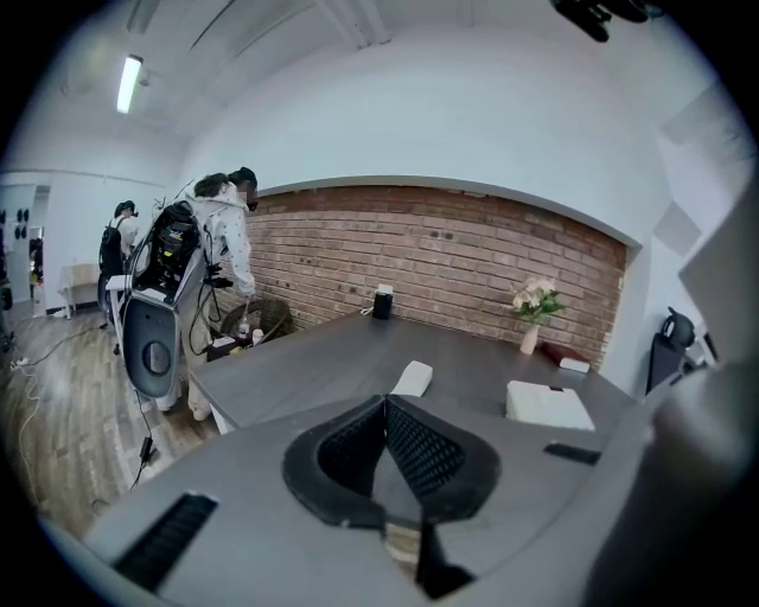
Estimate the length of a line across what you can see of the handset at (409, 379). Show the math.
True span: about 5.5 cm
Opposite edges: (400, 374), (426, 389)
Span in the image = sqrt((426 - 400)^2 + (389 - 374)^2) = 30 px
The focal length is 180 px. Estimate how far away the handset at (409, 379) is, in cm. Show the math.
Depth = focal length * true span / span in the image = 180 * 5.5 / 30 = 33.0 cm
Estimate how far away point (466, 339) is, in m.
0.727
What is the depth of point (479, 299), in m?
0.796
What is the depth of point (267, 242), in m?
1.172
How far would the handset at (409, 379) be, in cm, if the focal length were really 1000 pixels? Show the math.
Depth = focal length * true span / span in the image = 1000 * 5.5 / 30 = 183.3 cm
